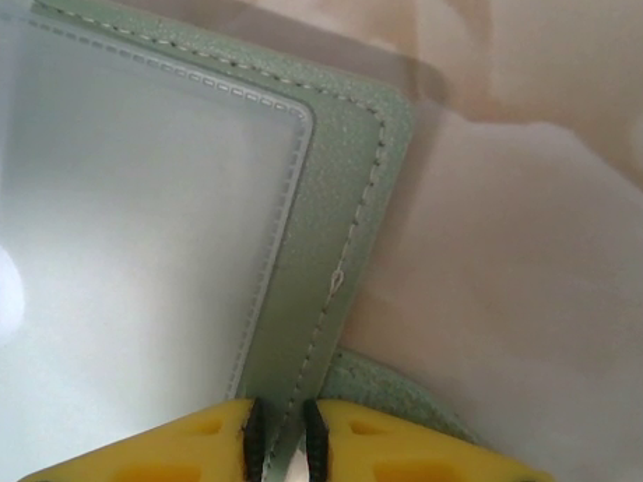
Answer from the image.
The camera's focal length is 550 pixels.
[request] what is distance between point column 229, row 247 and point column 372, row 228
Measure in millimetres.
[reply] 23 mm.
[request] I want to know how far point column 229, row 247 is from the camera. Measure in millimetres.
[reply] 86 mm.
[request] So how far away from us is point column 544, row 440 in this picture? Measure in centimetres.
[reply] 8.7 cm.
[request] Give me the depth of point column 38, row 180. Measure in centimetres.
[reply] 9.0 cm.
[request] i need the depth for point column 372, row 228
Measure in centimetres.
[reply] 8.1 cm.
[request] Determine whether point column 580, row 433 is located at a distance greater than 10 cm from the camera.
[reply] No.
